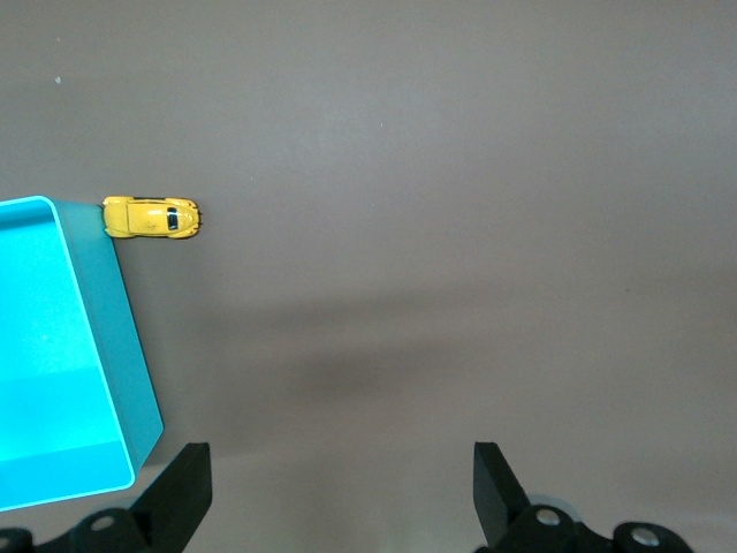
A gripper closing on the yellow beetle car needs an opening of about 4.4 cm.
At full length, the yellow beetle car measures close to 10.7 cm.
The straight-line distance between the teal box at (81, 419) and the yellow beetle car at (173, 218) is 30.8 cm.
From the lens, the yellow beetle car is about 51.2 cm away.
